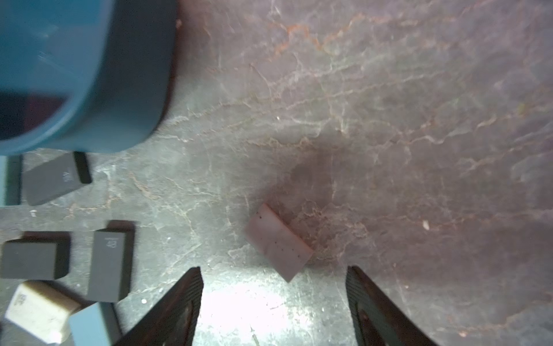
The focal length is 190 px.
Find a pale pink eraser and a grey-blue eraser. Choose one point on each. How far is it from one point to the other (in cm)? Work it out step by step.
Pale pink eraser: pixel (283, 248), depth ≈ 13.5 cm
Grey-blue eraser: pixel (93, 323), depth ≈ 13.4 cm
Difference across the image ≈ 14.1 cm
Depth difference = 13.5 − 13.4 = 0.1 cm
Total distance = √(difference across the image² + depth difference²) = √(14.1² + 0.1²) = 14.1 cm
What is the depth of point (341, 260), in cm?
13.3
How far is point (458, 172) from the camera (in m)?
0.13
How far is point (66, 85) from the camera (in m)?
0.16
